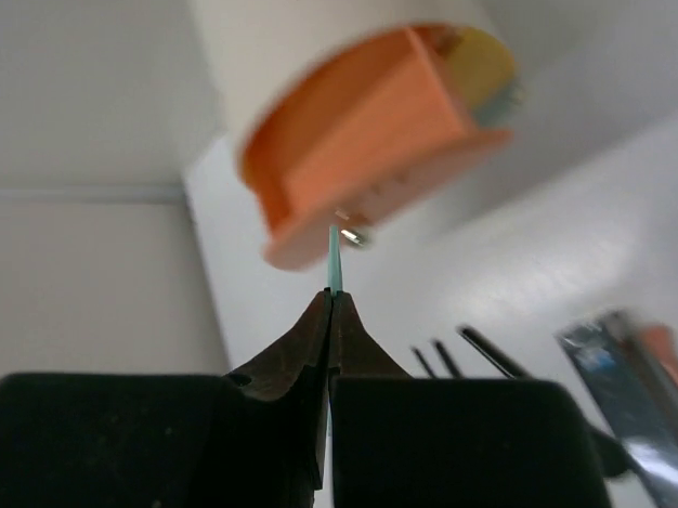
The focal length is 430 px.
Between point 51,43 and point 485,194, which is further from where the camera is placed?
point 51,43

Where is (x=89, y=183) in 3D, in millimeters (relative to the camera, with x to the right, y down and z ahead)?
(-476, -134, 815)

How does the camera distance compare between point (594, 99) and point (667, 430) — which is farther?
point (594, 99)

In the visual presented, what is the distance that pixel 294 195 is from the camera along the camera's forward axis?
0.38 m

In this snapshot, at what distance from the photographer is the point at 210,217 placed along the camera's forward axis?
0.84 m

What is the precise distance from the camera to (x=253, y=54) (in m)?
0.28

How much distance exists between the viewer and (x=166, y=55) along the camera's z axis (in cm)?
57.1

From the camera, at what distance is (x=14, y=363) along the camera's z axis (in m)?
0.67

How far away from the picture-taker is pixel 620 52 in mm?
347

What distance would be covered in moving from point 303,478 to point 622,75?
41.4cm

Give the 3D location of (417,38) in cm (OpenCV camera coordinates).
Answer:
(4.7, -13.0, 25.2)

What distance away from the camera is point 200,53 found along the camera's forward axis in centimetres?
58.5

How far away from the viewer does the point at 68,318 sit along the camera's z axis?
2.430 ft

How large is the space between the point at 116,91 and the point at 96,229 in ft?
1.06

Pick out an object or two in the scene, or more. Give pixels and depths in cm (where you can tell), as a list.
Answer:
- thin pale teal stick (336, 258)
- orange drawer (363, 134): 31.3 cm

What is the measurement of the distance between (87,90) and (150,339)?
44.8cm

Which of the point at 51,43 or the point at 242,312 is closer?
the point at 51,43

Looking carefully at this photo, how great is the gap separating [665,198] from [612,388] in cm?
15.8
